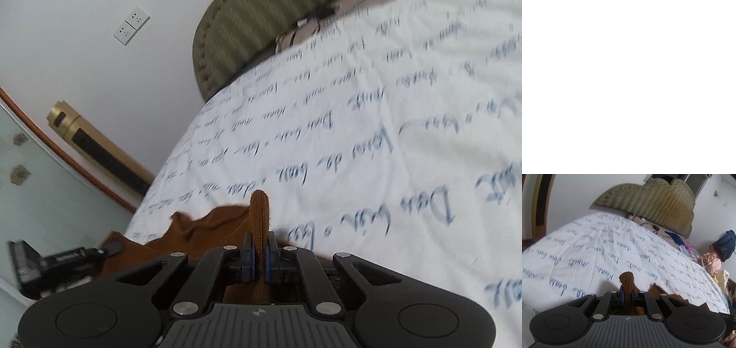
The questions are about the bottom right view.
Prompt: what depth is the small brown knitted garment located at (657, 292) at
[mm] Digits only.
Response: 237

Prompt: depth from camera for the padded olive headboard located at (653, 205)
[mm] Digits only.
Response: 959

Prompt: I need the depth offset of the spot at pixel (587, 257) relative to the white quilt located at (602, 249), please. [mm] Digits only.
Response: -45

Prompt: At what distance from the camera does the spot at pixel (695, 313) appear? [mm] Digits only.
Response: 54

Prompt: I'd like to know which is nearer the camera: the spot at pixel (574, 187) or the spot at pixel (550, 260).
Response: spot at pixel (550, 260)

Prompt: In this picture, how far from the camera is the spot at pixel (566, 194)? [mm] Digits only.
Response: 559

